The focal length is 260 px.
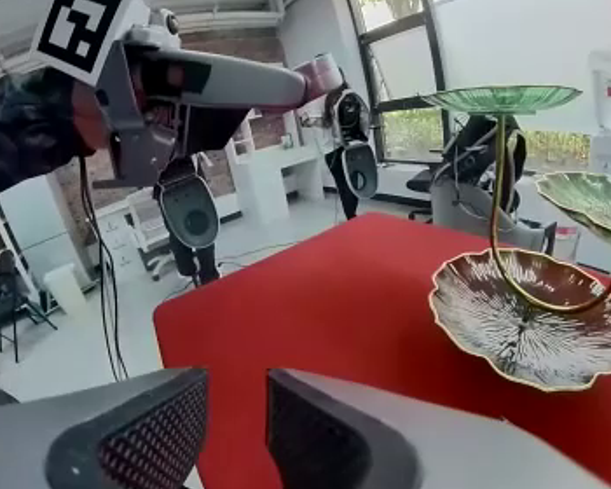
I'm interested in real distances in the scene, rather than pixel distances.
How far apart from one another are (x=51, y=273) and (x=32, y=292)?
0.45 m

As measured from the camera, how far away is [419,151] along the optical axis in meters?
3.05

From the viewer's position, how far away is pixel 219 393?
0.28 meters

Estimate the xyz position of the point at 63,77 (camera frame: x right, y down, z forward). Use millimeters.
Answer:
(-158, -118, 112)

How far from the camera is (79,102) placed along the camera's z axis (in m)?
0.12

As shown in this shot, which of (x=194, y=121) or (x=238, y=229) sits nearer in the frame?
(x=194, y=121)

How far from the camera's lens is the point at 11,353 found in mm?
1254

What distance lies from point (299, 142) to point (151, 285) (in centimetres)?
277.4

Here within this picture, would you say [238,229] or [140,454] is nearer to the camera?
[140,454]

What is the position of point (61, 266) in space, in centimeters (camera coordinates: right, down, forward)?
(-236.7, 23.7, 189.8)

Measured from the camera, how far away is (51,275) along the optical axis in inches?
66.56

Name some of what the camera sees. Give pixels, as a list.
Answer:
- dish stand [529,316]

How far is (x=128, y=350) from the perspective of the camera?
141.3cm

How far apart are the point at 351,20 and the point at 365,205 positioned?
90.64 inches

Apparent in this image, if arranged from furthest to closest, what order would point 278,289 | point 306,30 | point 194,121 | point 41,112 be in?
point 306,30 → point 278,289 → point 194,121 → point 41,112

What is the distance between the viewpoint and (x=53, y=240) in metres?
1.80

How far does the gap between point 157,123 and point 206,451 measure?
0.31 m

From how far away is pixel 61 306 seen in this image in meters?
1.76
